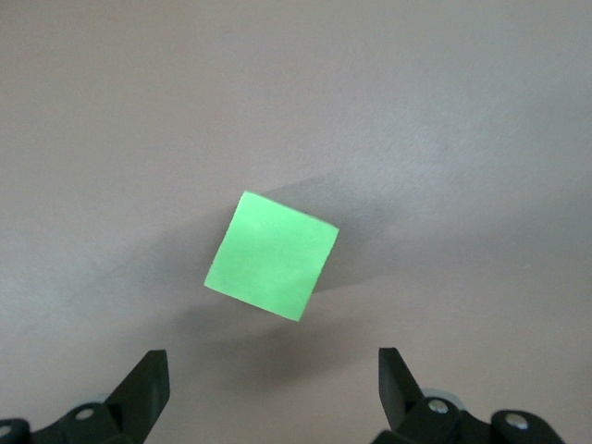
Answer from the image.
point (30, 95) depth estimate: 27.2 centimetres
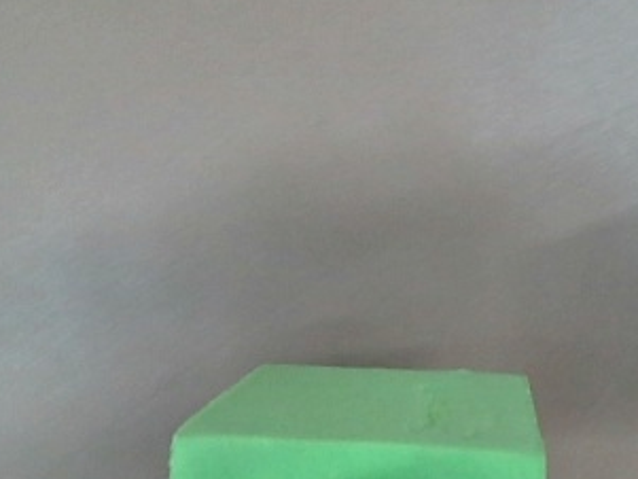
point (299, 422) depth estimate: 13.3 centimetres
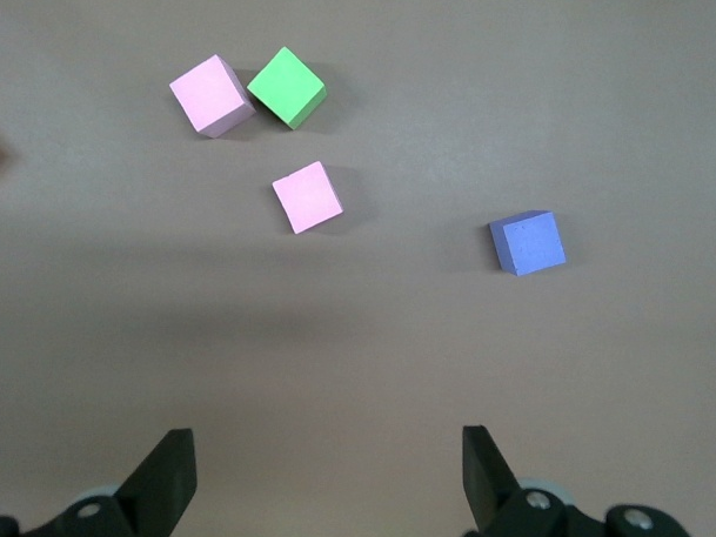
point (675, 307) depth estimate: 58.5 centimetres
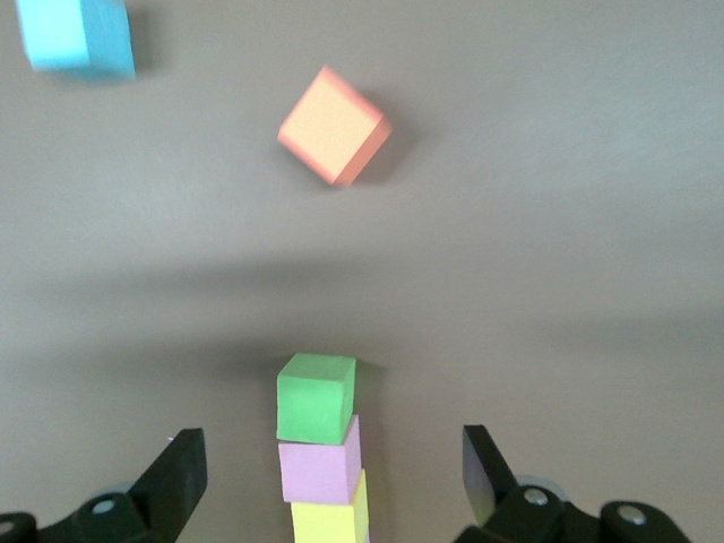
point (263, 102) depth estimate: 39.9 centimetres
